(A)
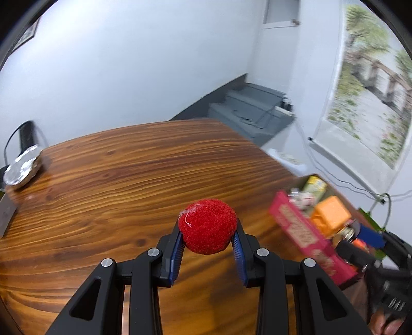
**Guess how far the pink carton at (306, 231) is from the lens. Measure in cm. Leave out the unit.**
22.5

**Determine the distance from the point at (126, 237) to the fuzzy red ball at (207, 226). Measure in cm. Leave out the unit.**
18.9

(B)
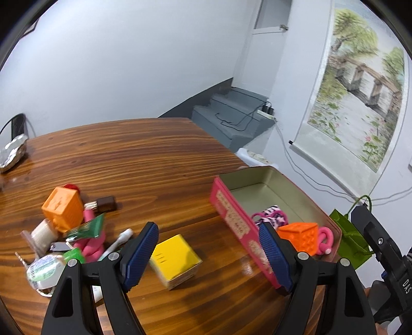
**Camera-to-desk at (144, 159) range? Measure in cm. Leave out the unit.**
38.4

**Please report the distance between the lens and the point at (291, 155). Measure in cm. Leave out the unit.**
118.6

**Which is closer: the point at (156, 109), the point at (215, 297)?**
point at (215, 297)

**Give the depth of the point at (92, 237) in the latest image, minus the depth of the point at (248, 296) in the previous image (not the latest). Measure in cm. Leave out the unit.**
-5.0

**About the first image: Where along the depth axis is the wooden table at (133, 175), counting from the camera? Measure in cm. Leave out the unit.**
34.0

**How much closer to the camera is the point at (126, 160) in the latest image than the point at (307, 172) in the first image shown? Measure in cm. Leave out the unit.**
82.2

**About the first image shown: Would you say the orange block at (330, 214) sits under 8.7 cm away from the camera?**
no

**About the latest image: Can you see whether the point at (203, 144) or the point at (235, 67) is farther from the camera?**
point at (235, 67)

